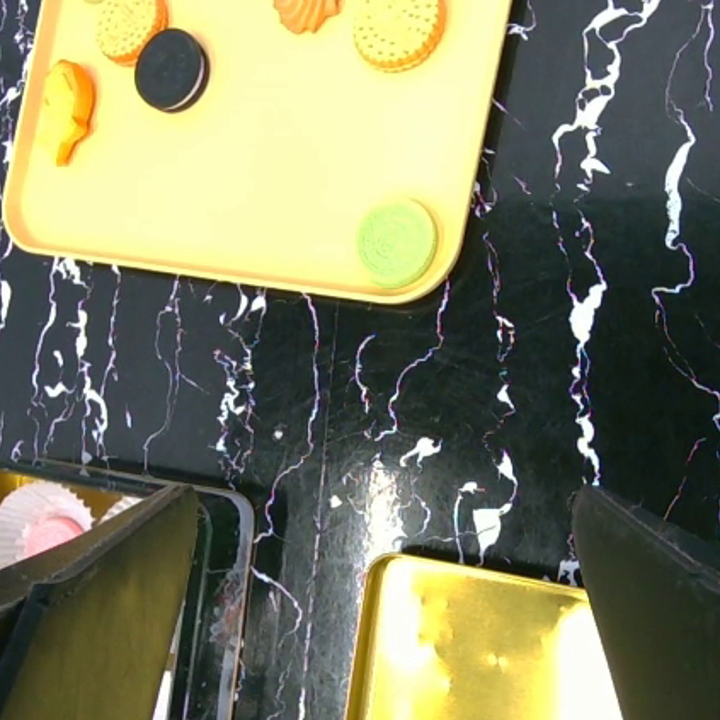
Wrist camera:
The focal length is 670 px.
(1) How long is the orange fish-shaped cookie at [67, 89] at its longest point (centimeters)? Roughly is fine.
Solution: 6 cm
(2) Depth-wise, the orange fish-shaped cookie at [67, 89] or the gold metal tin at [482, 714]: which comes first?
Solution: the gold metal tin
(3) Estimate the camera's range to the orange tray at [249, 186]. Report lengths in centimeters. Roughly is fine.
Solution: 37 cm
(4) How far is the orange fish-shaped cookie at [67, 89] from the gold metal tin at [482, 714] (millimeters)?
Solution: 428 mm
